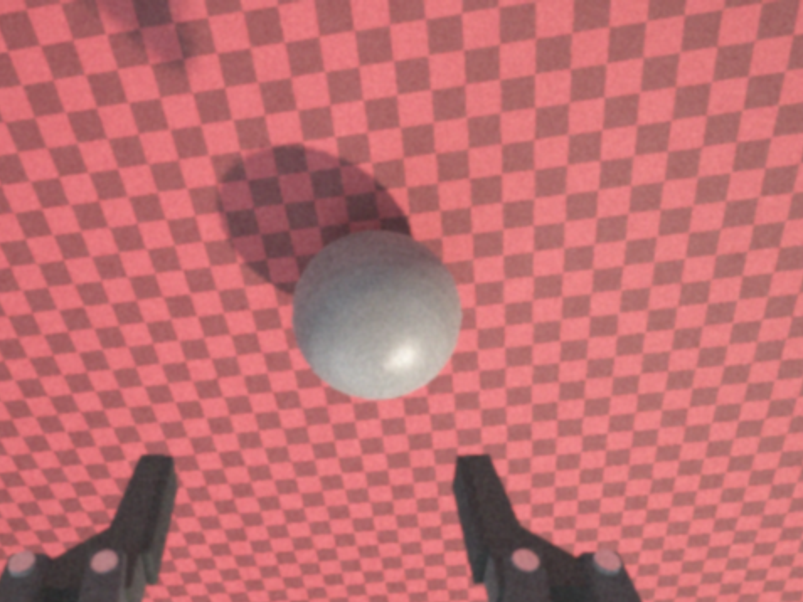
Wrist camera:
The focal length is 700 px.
is the ball left of the jaws
Reply YES or NO.
Answer: NO.
Do I correct left or right to get aligned with the surface at (x=568, y=296)?
Answer: right
Does the surface at (x=687, y=106) lie on the left-hand or right-hand side of the gripper?
Answer: right
For alignment with the ball, how much vertical motion in the tool frame does the gripper need in centimeters?
Answer: up by 0.4
Estimate how far from the lens the ball is. I need it in centimeters. Number only.
Answer: 20.6
how much further forward from fingertips to the surface at (x=568, y=296)
I need it in centimeters. Number only.
Answer: 10.9
